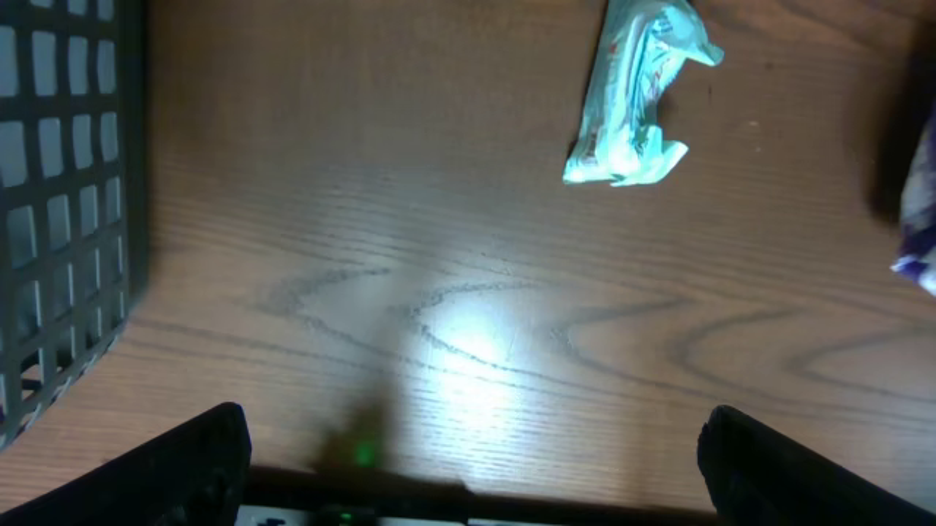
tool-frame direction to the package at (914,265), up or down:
down
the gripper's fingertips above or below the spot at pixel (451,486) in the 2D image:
above
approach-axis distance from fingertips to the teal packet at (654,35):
20 cm
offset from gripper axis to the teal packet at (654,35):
right: 10 cm, up: 7 cm
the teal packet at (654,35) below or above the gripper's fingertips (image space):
above
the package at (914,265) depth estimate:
28 cm
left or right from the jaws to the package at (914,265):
right
